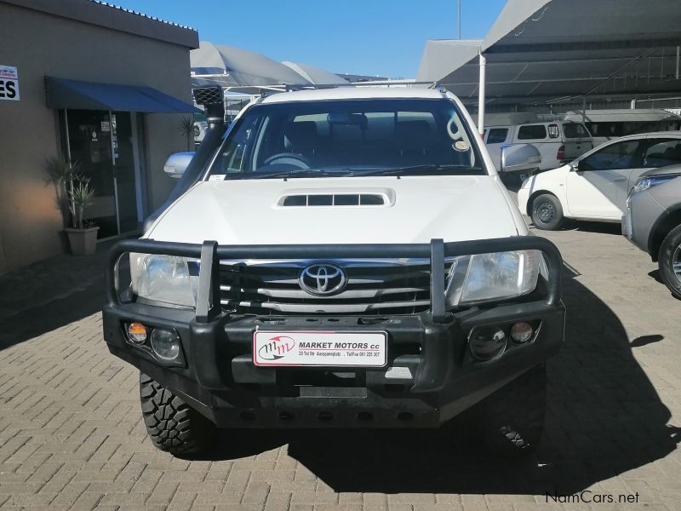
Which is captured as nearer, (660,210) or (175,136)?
(660,210)

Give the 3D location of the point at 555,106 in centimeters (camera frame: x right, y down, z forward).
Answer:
(1091, -758, 3466)

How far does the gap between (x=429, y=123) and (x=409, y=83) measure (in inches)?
62.9

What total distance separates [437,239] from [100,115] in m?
9.09

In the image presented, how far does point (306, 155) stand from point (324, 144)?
0.48 ft

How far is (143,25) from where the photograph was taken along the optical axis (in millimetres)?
11664

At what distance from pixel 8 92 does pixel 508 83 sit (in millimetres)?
20177

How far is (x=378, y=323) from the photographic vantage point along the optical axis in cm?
277

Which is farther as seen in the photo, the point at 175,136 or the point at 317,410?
the point at 175,136

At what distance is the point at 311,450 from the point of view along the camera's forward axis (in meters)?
3.81

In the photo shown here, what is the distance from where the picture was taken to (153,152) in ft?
40.4

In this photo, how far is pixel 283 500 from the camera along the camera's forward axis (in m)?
3.29

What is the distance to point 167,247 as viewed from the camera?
2.95 m

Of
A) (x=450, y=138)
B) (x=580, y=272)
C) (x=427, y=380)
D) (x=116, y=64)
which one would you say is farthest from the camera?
(x=116, y=64)

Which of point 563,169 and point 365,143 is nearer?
point 365,143

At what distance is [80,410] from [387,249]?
2.65 meters

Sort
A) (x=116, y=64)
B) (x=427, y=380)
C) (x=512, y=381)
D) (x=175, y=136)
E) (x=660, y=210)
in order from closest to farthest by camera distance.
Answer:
(x=427, y=380)
(x=512, y=381)
(x=660, y=210)
(x=116, y=64)
(x=175, y=136)

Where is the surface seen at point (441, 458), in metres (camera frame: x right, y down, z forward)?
(0.54, 1.10, 3.69)

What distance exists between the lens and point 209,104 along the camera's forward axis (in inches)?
219

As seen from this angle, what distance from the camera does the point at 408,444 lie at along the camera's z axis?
387 centimetres

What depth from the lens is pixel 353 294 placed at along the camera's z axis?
291 centimetres

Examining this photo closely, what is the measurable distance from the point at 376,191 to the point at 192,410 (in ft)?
4.84

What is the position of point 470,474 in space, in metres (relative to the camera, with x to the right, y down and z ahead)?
(0.67, 1.13, 3.51)
